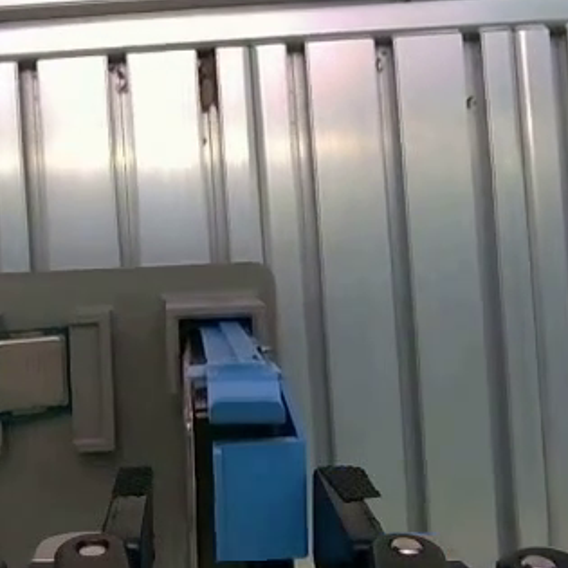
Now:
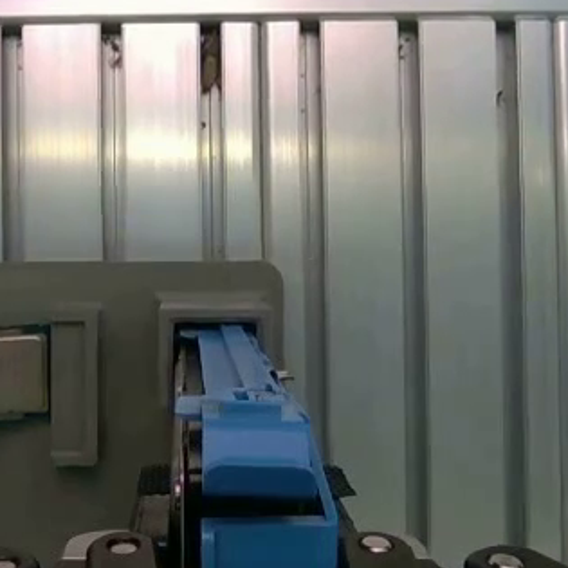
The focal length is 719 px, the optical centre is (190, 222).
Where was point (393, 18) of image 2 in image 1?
[370, 36]
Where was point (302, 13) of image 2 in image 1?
[287, 36]
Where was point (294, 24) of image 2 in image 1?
[281, 46]
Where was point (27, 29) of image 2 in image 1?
[42, 63]
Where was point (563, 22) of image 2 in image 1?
[523, 31]
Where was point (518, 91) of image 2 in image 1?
[486, 95]
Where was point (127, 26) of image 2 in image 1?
[131, 55]
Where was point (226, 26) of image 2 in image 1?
[220, 51]
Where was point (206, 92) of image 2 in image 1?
[205, 112]
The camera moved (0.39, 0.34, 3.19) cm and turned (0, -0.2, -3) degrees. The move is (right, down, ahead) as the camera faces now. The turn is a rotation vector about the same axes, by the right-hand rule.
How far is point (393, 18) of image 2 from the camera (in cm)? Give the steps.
Match in image 1: (370, 36)
Lens distortion: small
With the camera's turn undone = (370, 36) rotated by (0, 0.2, 3) degrees = (382, 46)
Shift in y = 46 - 18 = 28 px
Pixels from centre = 46 - 222 = -176 px
Depth = (focal length * move down - pixels from centre * move ahead) / shift = (719 * 0.34 - (-176) * 3.19) / 28 = (244.46 - (-561.44)) / 28 = 805.9 / 28 = 28.8 cm
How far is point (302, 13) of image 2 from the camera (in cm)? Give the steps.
Match in image 1: (287, 36)
Lens distortion: small
With the camera's turn undone = (287, 36) rotated by (0, 0.2, 3) degrees = (299, 41)
Shift in y = 41 - 13 = 28 px
Pixels from centre = 41 - 222 = -181 px
Depth = (focal length * move down - pixels from centre * move ahead) / shift = (719 * 0.34 - (-181) * 3.19) / 28 = (244.46 - (-577.39)) / 28 = 821.85 / 28 = 29.4 cm
